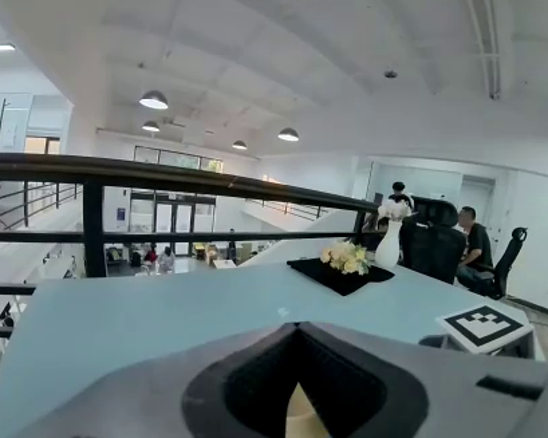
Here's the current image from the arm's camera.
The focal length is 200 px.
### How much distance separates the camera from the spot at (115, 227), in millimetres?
6077 mm

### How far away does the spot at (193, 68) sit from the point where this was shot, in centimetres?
403.8 cm

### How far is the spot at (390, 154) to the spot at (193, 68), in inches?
194.8 in

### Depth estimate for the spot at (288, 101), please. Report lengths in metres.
5.377 m

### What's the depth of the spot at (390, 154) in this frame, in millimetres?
3916 mm

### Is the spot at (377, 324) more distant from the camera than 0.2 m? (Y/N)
Y

